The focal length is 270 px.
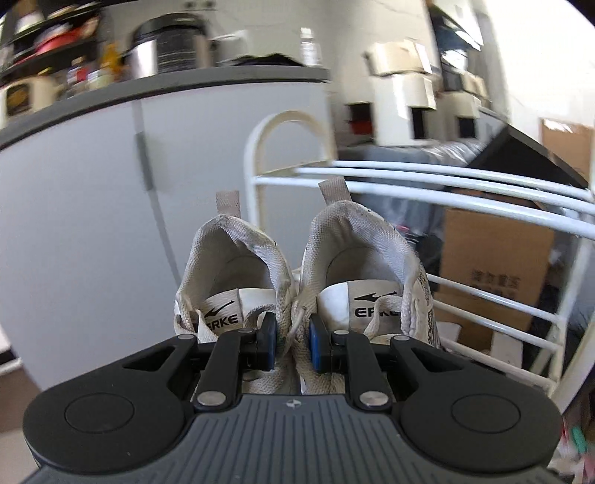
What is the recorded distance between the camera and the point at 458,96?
0.959 meters

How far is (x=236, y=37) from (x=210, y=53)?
0.166 metres

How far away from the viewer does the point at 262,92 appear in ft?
1.869

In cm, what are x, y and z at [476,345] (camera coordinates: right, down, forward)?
(47.0, 24.3, 56.2)

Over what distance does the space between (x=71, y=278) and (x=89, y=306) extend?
7.6 cm

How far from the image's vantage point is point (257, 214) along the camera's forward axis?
377 mm

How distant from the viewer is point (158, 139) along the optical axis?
0.475 m

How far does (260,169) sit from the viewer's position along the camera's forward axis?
14.24 inches

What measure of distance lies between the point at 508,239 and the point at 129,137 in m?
0.814

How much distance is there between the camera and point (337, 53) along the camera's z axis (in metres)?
1.187

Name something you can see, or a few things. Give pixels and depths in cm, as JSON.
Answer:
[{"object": "white rack", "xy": [465, 200], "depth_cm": 15.7}]

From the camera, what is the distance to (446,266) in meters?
0.596

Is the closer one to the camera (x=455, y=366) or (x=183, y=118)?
(x=455, y=366)

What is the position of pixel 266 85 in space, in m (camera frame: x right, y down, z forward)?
(-0.065, -0.398, 0.569)

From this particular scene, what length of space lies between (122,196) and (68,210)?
0.403 ft

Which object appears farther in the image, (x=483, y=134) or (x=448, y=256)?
(x=483, y=134)

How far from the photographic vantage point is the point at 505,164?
477 mm

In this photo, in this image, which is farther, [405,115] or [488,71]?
[488,71]
